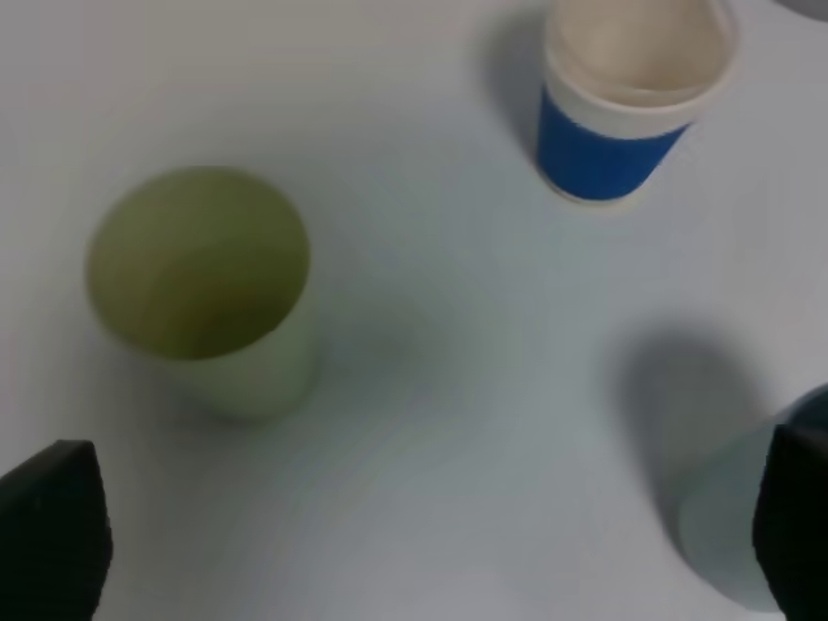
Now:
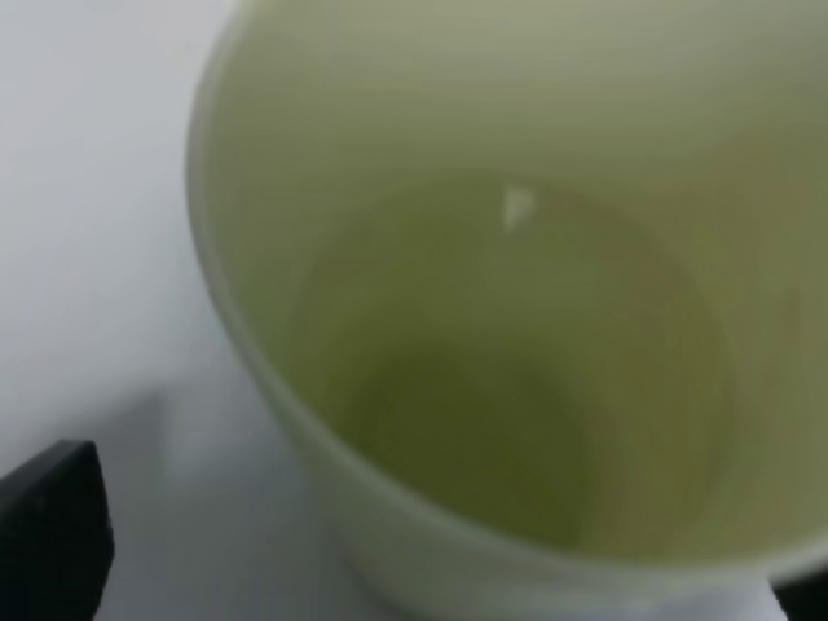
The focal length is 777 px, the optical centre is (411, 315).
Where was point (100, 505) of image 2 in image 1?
on the gripper
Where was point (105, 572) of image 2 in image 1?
on the gripper
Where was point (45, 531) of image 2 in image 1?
on the gripper
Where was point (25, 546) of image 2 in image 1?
on the gripper
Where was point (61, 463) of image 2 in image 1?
on the gripper
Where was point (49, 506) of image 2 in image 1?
on the gripper
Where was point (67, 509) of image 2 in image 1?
on the gripper
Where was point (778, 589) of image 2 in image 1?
on the gripper
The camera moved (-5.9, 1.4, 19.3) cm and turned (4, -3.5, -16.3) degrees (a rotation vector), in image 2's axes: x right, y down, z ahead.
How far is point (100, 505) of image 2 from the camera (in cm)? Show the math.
In image 1: it moves with the camera, so can't triangulate
Estimated depth ≈ 11.6 cm
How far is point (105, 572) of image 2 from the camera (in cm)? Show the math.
In image 1: it moves with the camera, so can't triangulate
Estimated depth ≈ 11.8 cm
